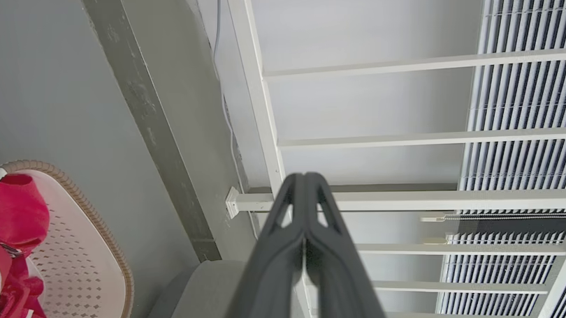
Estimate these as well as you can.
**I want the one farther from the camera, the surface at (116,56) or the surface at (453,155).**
The surface at (453,155).

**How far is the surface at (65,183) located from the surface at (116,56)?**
35.8 cm.

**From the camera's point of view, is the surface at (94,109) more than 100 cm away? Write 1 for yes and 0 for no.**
0

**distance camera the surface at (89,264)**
49.4 cm.

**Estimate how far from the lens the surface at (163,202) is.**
83.7 cm.

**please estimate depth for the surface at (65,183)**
39.8 cm.

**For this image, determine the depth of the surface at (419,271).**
120.5 cm.

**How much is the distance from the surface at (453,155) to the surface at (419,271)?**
44.3 cm.

